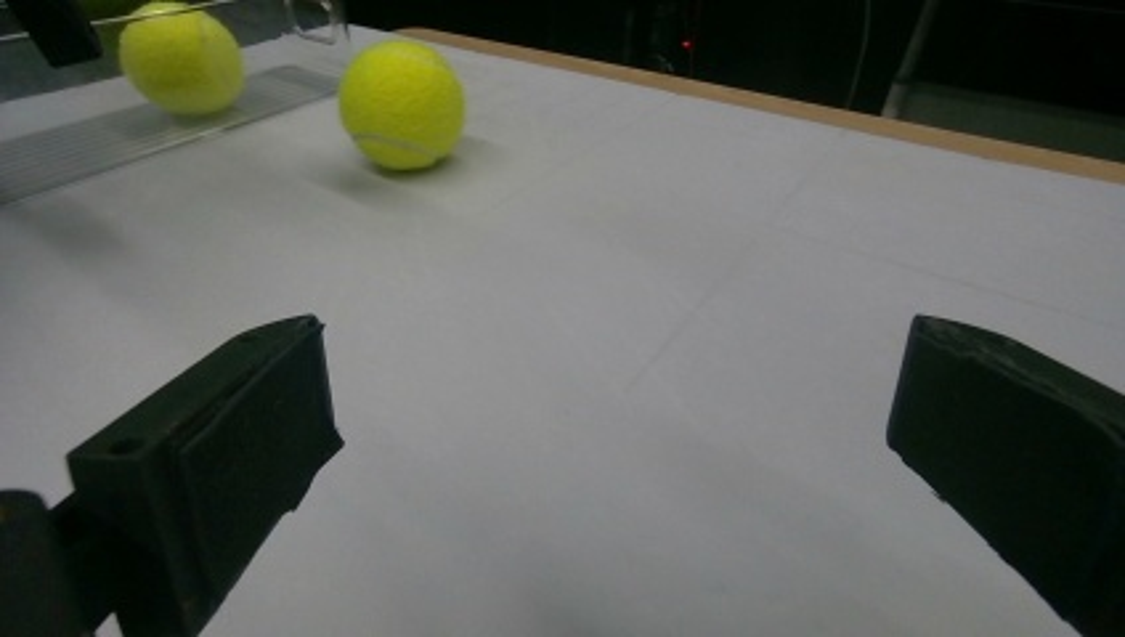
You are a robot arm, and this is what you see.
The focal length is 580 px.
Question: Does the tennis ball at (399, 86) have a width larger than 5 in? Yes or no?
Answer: No.

